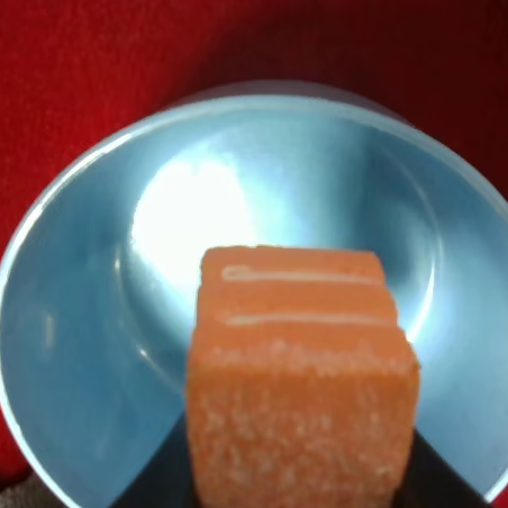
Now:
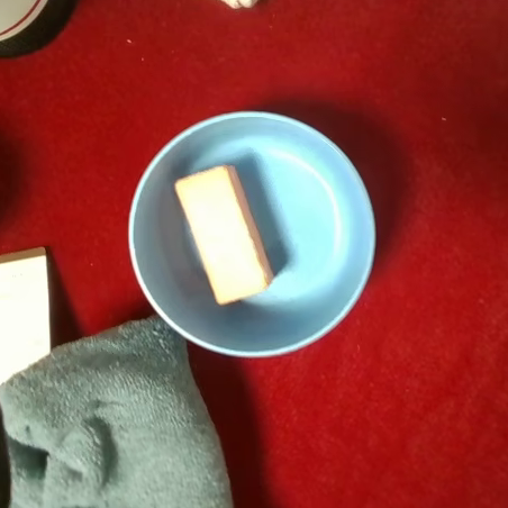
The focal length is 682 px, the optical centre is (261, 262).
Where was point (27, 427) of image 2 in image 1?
out of view
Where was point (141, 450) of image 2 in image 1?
out of view
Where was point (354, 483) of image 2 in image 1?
out of view
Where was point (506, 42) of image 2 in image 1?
out of view
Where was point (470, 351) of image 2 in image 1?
out of view
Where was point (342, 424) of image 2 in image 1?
out of view
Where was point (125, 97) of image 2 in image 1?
out of view
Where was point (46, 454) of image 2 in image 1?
out of view
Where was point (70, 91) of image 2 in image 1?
out of view
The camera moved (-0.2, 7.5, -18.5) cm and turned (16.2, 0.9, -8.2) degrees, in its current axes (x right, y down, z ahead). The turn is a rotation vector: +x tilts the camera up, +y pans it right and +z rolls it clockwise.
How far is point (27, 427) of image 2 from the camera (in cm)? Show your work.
Match in image 1: out of view, so can't triangulate
Depth by eye ≈ 29.3 cm
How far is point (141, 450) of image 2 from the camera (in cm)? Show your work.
Match in image 1: out of view, so can't triangulate
Depth by eye ≈ 32.2 cm
